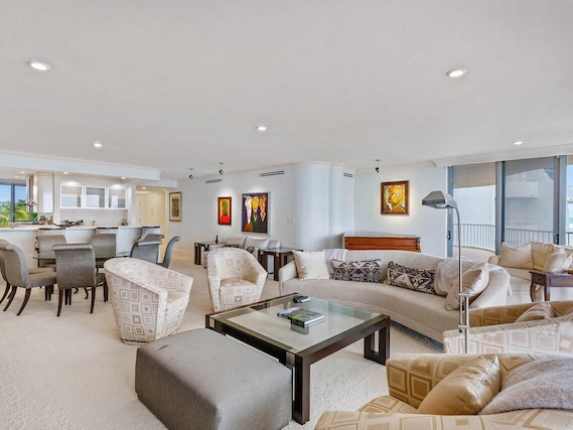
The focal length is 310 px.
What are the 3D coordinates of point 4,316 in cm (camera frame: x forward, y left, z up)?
(386, 349, -126)

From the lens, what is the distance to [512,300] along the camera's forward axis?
14.3 feet

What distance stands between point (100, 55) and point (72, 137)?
291cm

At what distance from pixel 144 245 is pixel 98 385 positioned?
8.08ft

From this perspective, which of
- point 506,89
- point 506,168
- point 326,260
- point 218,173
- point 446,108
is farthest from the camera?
point 218,173

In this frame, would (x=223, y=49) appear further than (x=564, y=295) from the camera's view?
No

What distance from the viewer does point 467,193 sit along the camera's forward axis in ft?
21.2

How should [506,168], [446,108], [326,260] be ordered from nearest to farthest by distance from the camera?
1. [446,108]
2. [326,260]
3. [506,168]

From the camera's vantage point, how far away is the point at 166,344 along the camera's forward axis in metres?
2.17

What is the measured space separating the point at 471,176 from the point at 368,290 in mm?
4200

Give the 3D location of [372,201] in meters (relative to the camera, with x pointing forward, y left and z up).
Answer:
(7.59, -2.08, 0.32)

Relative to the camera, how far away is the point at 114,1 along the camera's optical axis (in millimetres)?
1595

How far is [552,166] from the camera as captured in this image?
5417 millimetres

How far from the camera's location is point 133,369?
2.65m

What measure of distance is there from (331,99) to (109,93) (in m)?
2.04

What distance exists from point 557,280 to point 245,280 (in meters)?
3.85

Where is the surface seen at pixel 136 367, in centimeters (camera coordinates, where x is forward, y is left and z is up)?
(221, 106, -108)

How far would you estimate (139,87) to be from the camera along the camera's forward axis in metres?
2.70

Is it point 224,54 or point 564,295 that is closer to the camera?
point 224,54

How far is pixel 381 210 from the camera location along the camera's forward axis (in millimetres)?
7421

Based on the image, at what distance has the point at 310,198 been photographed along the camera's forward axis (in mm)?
6813

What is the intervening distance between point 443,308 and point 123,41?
132 inches

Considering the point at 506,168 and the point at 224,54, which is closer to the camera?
the point at 224,54
